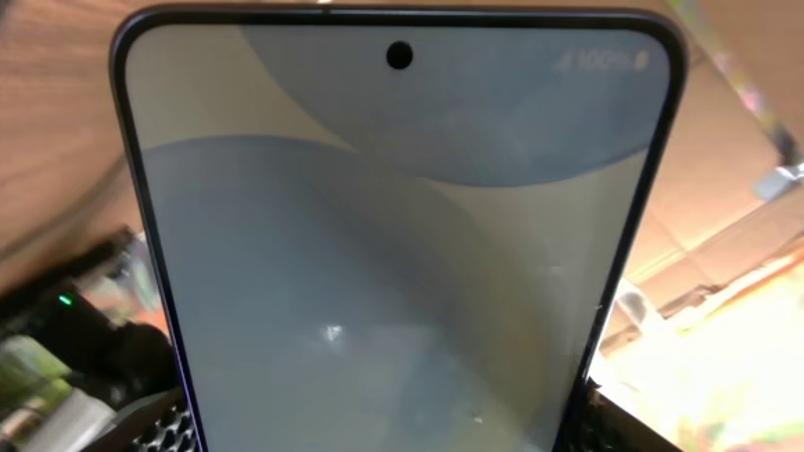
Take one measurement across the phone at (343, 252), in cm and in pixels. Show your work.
Actual size ≈ 7.5 cm
Edges: (153, 252), (627, 252)
Size in the image = 627 - 153 = 474 px
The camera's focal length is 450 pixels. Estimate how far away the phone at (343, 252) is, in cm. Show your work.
Distance = focal length * actual size / size in the image = 450 * 7.5 / 474 = 7.1 cm
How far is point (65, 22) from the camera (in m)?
0.224
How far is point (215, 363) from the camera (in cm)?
8.1
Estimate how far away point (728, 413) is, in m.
1.016
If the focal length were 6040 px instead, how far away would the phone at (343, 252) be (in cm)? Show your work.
Distance = focal length * actual size / size in the image = 6040 * 7.5 / 474 = 95.6 cm
